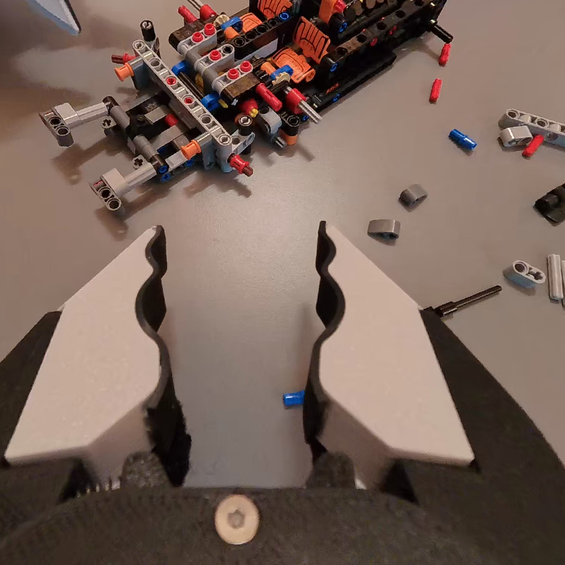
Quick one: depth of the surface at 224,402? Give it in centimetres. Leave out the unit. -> 16.8
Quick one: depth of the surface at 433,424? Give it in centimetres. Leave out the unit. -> 7.1
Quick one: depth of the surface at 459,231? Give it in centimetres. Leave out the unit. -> 20.7
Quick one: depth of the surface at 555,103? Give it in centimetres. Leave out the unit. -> 24.1
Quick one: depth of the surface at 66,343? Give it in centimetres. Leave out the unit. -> 7.6
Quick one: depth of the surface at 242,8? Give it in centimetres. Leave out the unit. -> 24.9
